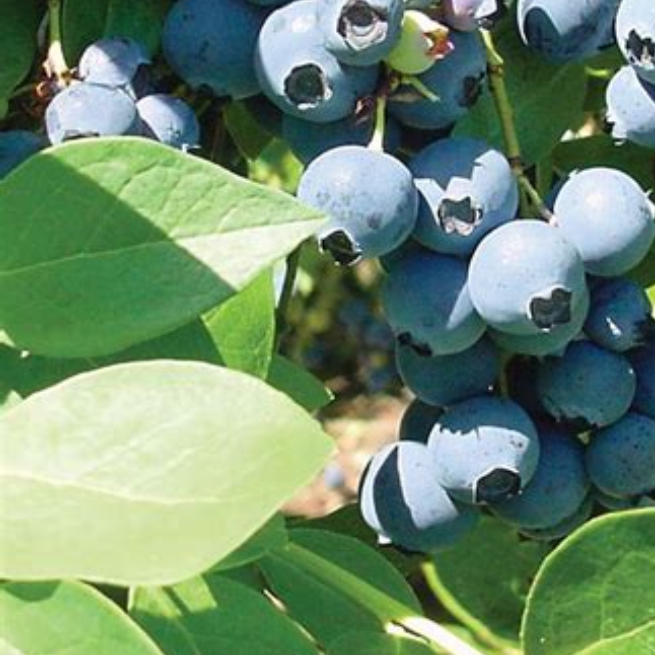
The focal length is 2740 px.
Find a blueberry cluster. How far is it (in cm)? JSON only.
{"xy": [514, 345], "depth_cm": 33.7}
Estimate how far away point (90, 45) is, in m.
0.348
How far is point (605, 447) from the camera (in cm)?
34.2
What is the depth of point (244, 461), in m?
0.266
